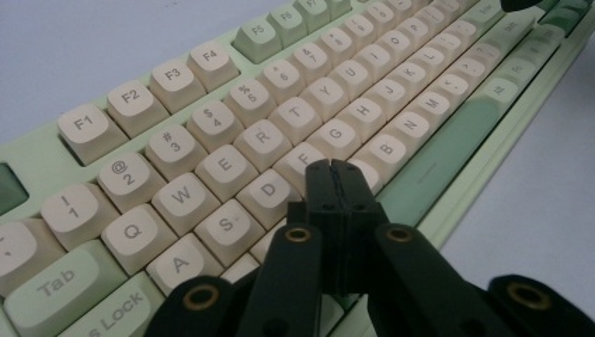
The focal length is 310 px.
the keyboard at pixel x=232, y=169 range from camera - 114 millimeters
depth at the point at x=226, y=27 - 209 millimeters
the point at x=329, y=249 vs the point at x=164, y=16 farther - the point at x=164, y=16
